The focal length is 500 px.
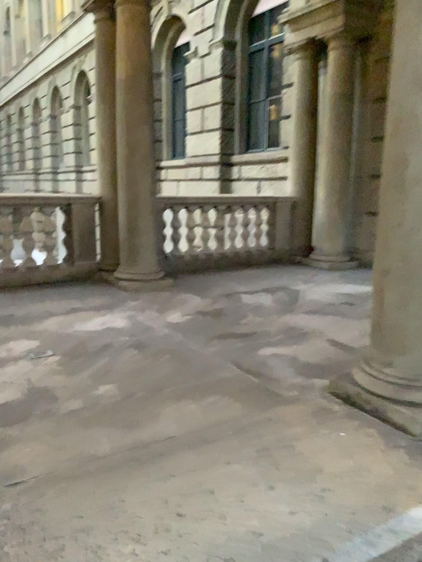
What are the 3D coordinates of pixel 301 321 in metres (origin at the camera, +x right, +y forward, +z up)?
(0.74, 4.06, -0.33)

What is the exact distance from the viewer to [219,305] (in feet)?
14.9

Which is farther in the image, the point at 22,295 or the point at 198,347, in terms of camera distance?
the point at 22,295

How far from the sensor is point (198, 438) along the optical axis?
223 centimetres

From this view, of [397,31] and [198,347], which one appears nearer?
[397,31]

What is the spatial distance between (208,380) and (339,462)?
1.00m

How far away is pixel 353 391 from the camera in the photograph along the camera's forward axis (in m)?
2.67

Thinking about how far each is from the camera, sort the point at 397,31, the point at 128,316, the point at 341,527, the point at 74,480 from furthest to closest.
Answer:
the point at 128,316 → the point at 397,31 → the point at 74,480 → the point at 341,527

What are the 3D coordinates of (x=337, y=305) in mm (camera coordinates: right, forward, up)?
(1157, 4574, -223)

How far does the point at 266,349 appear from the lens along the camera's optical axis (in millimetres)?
3409

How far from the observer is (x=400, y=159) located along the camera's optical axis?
7.56ft

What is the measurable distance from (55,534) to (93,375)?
135 cm

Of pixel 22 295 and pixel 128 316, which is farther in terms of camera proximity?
pixel 22 295

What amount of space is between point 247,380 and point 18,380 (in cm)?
131

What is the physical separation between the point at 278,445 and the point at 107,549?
89 centimetres

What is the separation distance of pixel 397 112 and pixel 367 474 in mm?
1592

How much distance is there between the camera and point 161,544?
5.19ft

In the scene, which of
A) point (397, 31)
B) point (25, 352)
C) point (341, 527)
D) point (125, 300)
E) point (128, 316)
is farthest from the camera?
point (125, 300)

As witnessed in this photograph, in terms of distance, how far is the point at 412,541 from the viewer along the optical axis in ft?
5.43

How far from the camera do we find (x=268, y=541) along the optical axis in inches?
63.1

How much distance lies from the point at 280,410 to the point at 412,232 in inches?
42.3

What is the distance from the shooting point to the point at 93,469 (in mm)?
1973

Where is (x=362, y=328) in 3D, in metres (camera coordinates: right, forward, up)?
(1.19, 3.91, -0.37)
